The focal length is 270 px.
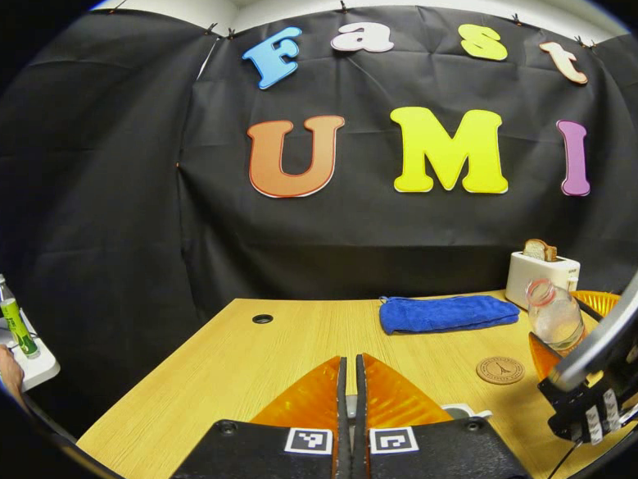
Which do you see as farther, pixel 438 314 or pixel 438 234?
pixel 438 234

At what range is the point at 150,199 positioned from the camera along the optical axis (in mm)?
691

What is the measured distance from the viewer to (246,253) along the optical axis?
0.787 meters

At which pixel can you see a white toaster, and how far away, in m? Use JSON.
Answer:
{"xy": [540, 274], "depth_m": 0.453}

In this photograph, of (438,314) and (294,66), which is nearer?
(438,314)

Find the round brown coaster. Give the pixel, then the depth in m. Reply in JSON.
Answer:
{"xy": [499, 371], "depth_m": 0.304}

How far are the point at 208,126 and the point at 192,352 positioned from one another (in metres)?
0.792

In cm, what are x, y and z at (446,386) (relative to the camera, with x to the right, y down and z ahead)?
(18.8, 25.6, 30.5)

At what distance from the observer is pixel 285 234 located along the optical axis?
2.440 ft

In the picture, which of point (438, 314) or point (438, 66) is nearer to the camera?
point (438, 314)

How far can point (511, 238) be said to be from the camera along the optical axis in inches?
24.00

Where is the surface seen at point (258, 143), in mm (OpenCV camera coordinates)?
(-200, -346, 771)

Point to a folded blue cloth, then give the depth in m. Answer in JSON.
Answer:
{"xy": [447, 312], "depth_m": 0.532}

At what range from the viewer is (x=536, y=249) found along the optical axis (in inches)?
19.98

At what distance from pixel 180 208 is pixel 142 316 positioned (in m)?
0.415

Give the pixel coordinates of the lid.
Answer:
[467,412]

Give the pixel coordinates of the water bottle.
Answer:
[554, 316]

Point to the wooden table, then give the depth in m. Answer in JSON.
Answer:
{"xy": [226, 368], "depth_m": 0.391}

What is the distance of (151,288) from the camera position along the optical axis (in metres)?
0.681

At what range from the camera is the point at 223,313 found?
0.650m

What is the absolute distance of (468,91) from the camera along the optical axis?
1.971 feet

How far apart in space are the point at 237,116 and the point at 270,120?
0.130 meters

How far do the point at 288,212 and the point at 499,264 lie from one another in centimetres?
64.7
